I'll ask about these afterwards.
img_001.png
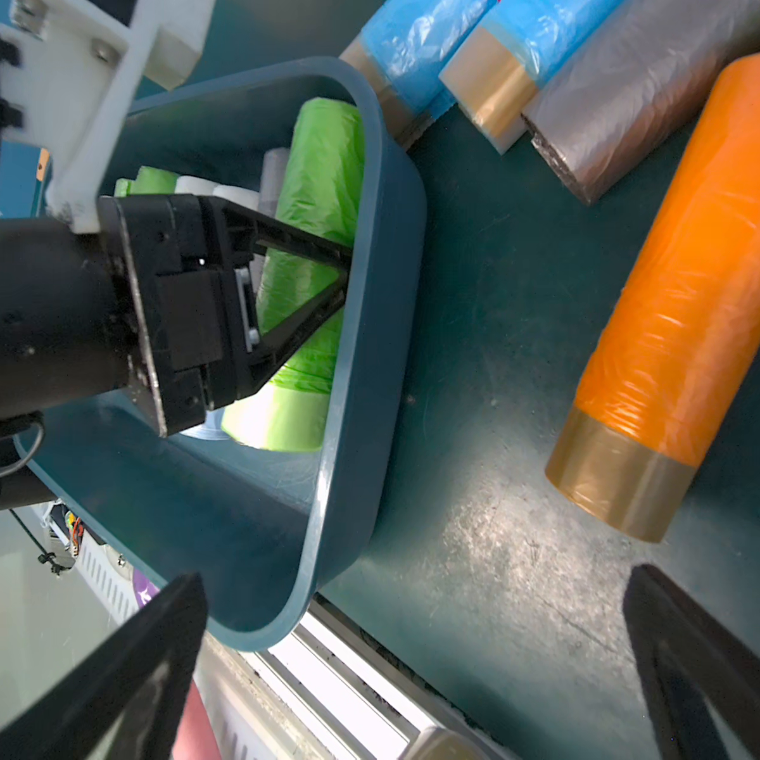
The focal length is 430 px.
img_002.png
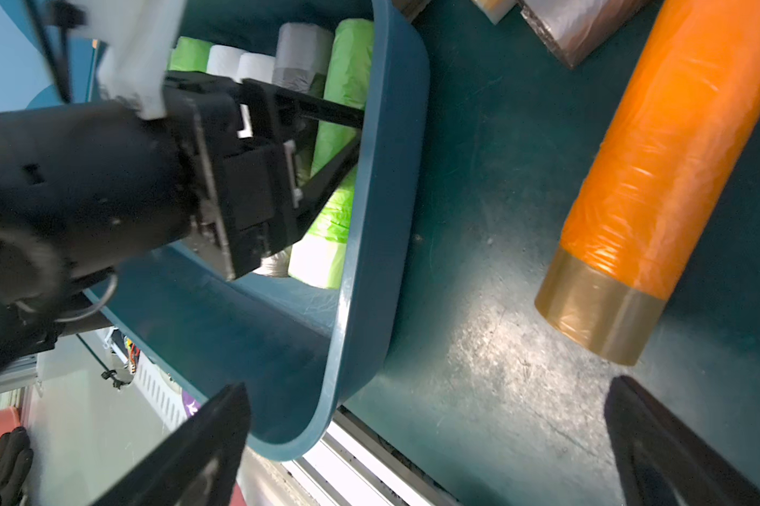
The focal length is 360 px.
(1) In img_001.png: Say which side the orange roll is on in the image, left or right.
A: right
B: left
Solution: A
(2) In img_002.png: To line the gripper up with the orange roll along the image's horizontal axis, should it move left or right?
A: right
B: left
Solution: A
